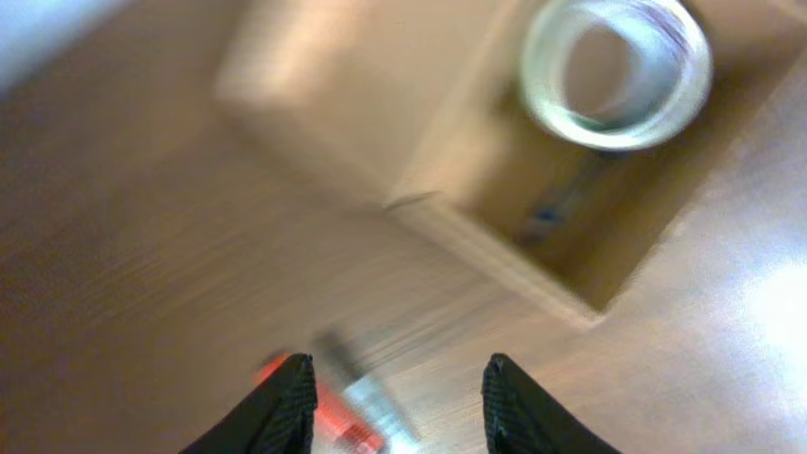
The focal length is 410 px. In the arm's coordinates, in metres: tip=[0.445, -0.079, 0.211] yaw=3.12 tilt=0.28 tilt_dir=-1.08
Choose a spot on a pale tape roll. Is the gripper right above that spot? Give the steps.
Pale tape roll: pixel (653, 24)
Where the gripper would land: (444, 212)
Offset right in the image ≈ 0.127 m
Offset up in the image ≈ 0.126 m
Image right, in the arm's axes = (cos(yaw), sin(yaw)) = (cos(3.12), sin(3.12)) = (-1.000, 0.022)
Image up, in the arm's axes = (-sin(yaw), cos(yaw)) = (-0.022, -1.000)
Move = offset right · image right + offset up · image up = 0.127 · (-1.000, 0.022) + 0.126 · (-0.022, -1.000) = (-0.130, -0.123) m
Target = tip + move = (0.445, -0.079) + (-0.130, -0.123) = (0.315, -0.202) m
Distance to move = √((-0.130)² + (-0.123)²) = 0.179 m
Lined up (within 0.02 m)? 0.179 ≥ 0.02, so no
